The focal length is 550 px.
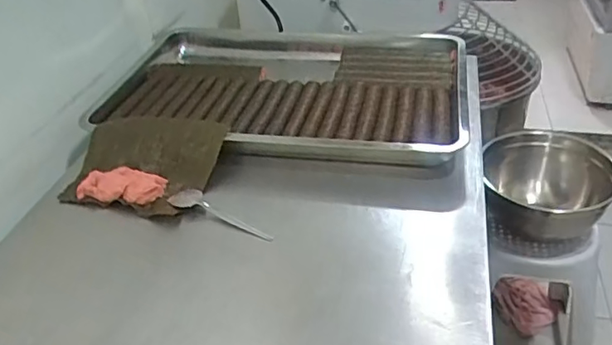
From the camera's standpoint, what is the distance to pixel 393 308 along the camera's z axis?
597 mm

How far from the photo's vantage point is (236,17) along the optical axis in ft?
4.409

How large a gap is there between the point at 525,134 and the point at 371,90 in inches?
19.03

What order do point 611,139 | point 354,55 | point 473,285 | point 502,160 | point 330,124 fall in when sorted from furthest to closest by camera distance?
point 611,139 → point 502,160 → point 354,55 → point 330,124 → point 473,285

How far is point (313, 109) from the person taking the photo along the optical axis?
0.886 meters

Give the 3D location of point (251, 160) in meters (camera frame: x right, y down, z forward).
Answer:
(-0.081, -0.018, 0.821)

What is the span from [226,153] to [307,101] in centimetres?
18.8

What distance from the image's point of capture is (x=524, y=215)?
41.92 inches

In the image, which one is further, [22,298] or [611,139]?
[611,139]

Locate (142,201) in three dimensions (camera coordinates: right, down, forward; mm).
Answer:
(-219, 39, 742)

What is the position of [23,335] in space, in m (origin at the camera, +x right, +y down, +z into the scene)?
(-0.301, 0.174, 0.590)

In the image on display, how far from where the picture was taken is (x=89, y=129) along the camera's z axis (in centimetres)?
83.6

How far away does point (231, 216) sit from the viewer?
2.348 feet

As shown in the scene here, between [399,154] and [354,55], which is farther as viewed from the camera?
[354,55]

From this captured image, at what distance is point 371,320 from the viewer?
1.927 feet

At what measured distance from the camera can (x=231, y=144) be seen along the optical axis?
2.619ft

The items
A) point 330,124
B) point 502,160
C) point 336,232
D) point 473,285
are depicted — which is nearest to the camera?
point 473,285

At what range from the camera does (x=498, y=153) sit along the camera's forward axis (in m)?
1.214

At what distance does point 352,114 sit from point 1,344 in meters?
0.560

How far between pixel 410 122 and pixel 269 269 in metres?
0.338

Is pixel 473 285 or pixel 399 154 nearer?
pixel 473 285

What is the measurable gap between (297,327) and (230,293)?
93mm

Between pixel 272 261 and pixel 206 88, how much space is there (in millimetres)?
434
